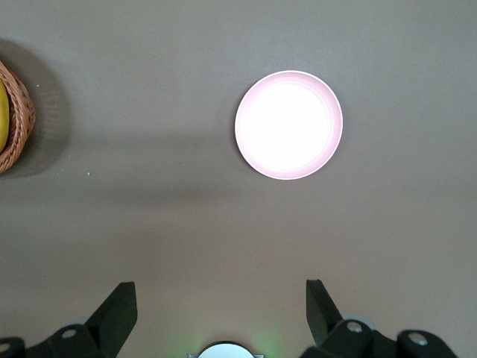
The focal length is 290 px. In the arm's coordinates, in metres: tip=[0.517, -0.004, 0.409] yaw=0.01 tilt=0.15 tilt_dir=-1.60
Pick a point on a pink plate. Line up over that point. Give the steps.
Pink plate: pixel (289, 124)
Spot straight below the gripper: (233, 155)
Gap right in the picture ≈ 0.107 m
Gap up in the picture ≈ 0.058 m
Picture right, in the arm's axes = (cos(yaw), sin(yaw)) = (cos(0.01), sin(0.01)) = (1.000, 0.010)
Picture up, in the arm's axes = (-sin(yaw), cos(yaw)) = (-0.010, 1.000)
Move = gap right × picture right + gap up × picture up = 0.107 × (1.000, 0.010) + 0.058 × (-0.010, 1.000) = (0.106, 0.059) m
New position = tip + move = (0.517, -0.004) + (0.106, 0.059) = (0.623, 0.055) m
Distance to move = √(0.106² + 0.059²) = 0.121 m
Lined up already (within 0.02 m)? 0.121 ≥ 0.02, so no
